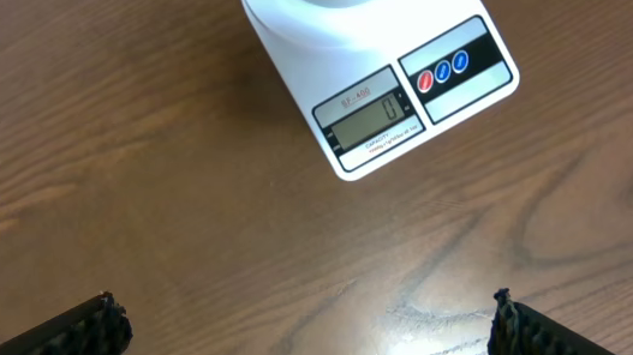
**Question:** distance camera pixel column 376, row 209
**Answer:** About 11.8 in

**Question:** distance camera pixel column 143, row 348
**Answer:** About 12.1 in

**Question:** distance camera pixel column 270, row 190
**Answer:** About 12.1 in

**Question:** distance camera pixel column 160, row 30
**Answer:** About 12.8 in

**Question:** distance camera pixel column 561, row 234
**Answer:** About 11.3 in

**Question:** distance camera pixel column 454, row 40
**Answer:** About 11.2 in

